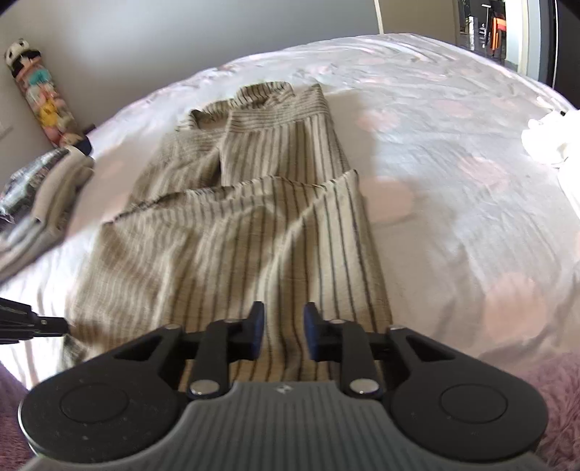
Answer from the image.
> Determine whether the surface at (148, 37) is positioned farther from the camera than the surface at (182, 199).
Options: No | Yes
Yes
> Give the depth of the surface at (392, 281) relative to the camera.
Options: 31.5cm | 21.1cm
21.1cm
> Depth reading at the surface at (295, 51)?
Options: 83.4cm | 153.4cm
83.4cm
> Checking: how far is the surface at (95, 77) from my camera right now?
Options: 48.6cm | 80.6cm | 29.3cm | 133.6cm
133.6cm
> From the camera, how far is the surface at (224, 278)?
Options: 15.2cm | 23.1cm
23.1cm
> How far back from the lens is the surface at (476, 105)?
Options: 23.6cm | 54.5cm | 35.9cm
35.9cm
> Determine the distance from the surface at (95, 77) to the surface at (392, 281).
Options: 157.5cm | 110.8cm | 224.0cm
224.0cm
